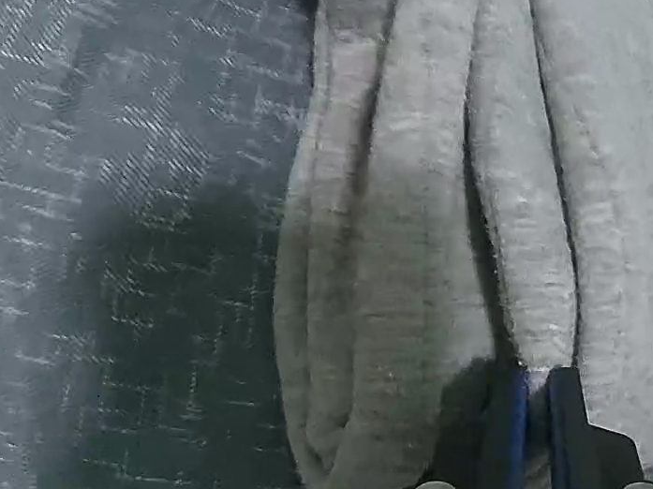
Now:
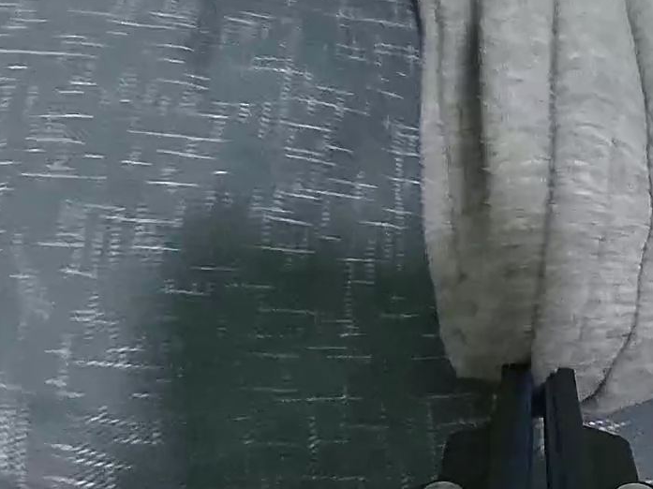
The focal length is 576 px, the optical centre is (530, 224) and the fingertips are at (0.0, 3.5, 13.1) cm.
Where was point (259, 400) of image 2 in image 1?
[103, 475]
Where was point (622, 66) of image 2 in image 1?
[529, 159]
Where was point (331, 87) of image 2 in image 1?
[198, 150]
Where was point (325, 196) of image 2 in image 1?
[178, 268]
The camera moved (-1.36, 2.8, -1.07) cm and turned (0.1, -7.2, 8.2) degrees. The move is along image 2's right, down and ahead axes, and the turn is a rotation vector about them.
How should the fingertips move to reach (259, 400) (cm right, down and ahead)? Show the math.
In image 1: (103, 475)
Lens distortion: too large to triangulate
Estimated depth ≈ 11.1 cm
Right of the camera ≈ -5.9 cm
Down from the camera ≈ 3.8 cm
Offset = (right, down, depth) - fingertips = (-5.9, 3.8, 11.1) - (0.0, 3.5, 13.1) = (-5.9, 0.3, -2.0) cm
Between the fingers? no
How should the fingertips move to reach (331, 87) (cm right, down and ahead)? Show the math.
In image 1: (198, 150)
Lens distortion: significant, but it mostly cancels in the depth
Without the rotation = (198, 150) rotated by (-0.1, 7.2, -8.2) degrees = (282, 196)
Shift in y = 196 - 87 = 109 px
Pixels from centre = 196 - 224 = -28 px
Depth = (focal length · move down - pixels from centre · move ahead) / shift = (576 · 2.8 - (-28) · (-1.07)) / 109 = (1612.8 - 29.96) / 109 = 1582.84 / 109 = 14.5 cm
Right of the camera ≈ -5.3 cm
Down from the camera ≈ -3.7 cm
Offset = (right, down, depth) - fingertips = (-5.3, -3.7, 14.5) - (0.0, 3.5, 13.1) = (-5.3, -7.2, 1.4) cm
Between the fingers? no
